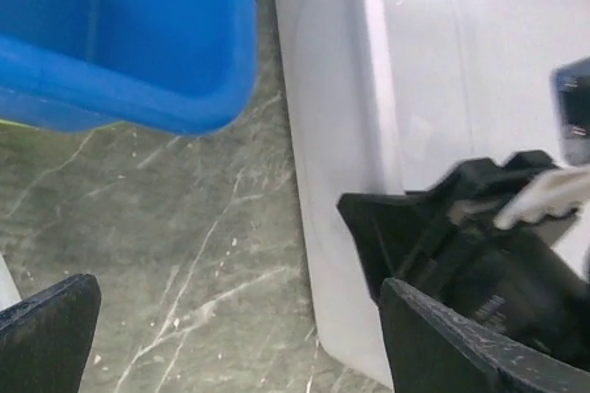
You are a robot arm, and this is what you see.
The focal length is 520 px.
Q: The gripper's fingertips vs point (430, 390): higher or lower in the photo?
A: higher
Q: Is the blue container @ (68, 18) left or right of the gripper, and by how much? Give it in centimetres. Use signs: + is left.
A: 12.6
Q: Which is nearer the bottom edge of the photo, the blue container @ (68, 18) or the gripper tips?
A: the gripper tips
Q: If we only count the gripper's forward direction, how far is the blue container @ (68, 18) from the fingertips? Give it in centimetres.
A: 23.0
